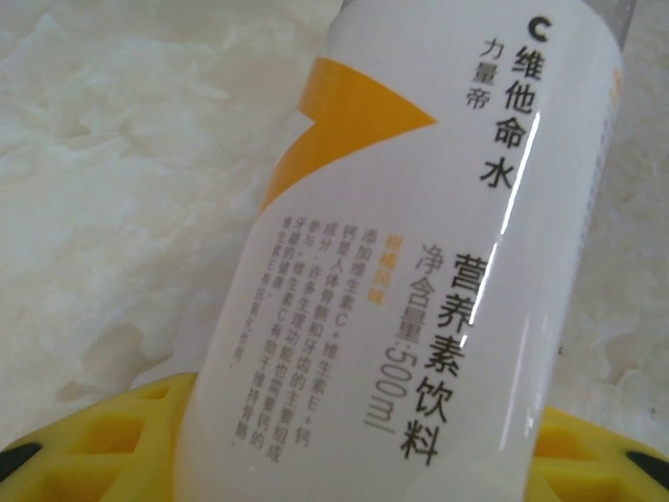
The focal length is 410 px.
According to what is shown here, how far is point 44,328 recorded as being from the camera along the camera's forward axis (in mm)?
167

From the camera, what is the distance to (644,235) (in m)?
0.315

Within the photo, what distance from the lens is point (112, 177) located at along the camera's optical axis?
190 mm

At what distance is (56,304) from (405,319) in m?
0.171

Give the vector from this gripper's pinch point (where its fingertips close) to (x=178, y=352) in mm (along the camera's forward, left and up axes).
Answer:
(89, 67, -10)

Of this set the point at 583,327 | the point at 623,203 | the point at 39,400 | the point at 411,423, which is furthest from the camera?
the point at 623,203

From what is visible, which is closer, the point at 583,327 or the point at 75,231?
the point at 75,231

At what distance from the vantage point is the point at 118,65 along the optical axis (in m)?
0.203

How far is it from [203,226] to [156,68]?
87mm

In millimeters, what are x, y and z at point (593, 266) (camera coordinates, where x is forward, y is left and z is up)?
(287, -187, -8)

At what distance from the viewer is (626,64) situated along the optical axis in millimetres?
362

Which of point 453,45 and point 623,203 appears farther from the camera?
point 623,203

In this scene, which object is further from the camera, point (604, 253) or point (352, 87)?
point (604, 253)

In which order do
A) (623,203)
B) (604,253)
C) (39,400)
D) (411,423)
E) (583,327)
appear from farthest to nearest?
(623,203) → (604,253) → (583,327) → (39,400) → (411,423)

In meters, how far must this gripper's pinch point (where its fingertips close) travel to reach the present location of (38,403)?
0.136

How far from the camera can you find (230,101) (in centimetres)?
22.0

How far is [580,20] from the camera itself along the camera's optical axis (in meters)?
0.061

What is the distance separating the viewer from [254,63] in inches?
9.07

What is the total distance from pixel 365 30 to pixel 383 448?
0.209ft

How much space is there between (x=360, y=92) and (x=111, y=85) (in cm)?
18.4

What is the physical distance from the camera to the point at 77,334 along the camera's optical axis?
171mm

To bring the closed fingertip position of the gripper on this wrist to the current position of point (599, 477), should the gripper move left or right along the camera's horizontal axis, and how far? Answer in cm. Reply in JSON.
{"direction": "right", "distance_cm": 3.7}

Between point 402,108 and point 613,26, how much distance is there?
37mm

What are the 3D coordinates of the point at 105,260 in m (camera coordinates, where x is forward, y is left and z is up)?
(0.181, 0.099, -0.003)

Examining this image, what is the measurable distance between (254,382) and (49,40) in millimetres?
219

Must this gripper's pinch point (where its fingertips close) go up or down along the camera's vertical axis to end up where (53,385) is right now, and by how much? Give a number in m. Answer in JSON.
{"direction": "down", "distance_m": 0.019}

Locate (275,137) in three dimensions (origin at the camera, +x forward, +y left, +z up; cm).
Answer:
(22.4, 2.8, 6.4)
